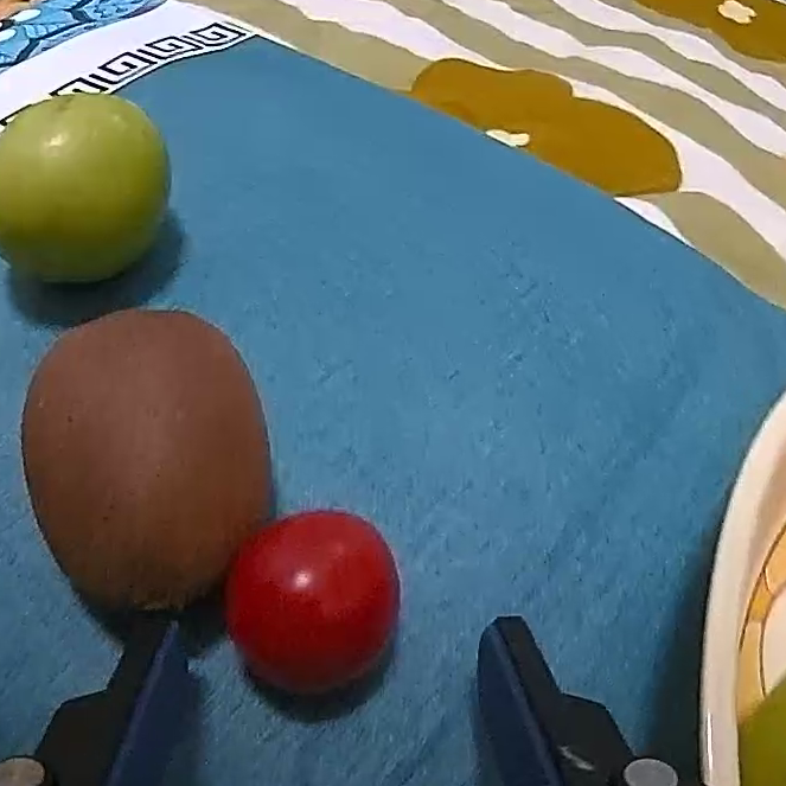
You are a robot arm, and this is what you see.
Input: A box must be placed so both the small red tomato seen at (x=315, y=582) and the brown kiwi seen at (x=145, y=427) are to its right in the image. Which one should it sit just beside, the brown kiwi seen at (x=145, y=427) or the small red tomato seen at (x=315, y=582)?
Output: the brown kiwi
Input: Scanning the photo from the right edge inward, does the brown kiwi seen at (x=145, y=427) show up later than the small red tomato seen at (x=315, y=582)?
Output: yes
